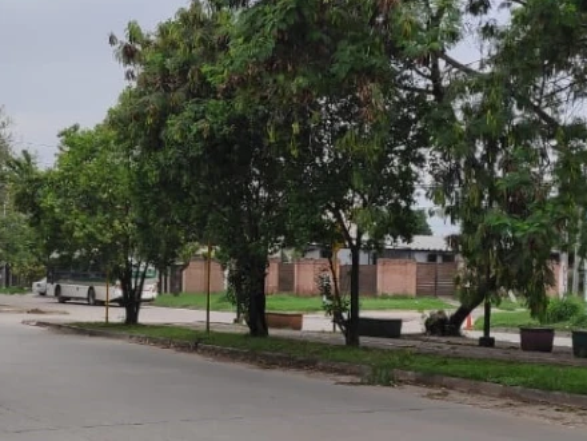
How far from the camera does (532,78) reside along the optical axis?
17.4 meters

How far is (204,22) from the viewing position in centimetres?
2114

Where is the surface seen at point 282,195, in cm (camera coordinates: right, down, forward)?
(-24, -49, 2313)

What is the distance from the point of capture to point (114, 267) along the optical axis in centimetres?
3294

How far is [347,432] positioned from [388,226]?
921cm

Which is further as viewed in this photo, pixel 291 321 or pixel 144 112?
pixel 291 321

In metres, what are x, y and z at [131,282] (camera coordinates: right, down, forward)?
(-4.83, 1.84, 34.23)

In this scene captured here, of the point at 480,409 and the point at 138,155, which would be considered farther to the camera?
the point at 138,155

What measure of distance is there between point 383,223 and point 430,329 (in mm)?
11663

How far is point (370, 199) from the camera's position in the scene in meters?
21.0

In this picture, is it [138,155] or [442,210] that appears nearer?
[442,210]

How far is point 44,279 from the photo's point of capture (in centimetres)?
6372

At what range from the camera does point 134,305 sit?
1338 inches

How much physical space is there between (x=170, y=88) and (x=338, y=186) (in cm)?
377

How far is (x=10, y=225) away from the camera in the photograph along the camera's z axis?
2297 inches

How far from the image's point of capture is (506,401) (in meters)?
15.9

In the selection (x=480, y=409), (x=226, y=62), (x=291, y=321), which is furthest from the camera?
(x=291, y=321)

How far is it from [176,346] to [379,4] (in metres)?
12.1

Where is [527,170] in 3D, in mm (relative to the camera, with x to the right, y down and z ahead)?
(3387, -724, 17056)

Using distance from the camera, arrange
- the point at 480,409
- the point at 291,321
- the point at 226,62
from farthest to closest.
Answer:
the point at 291,321
the point at 226,62
the point at 480,409

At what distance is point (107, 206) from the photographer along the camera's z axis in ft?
105

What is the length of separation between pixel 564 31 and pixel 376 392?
19.2ft

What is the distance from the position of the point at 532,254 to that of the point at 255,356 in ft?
25.9
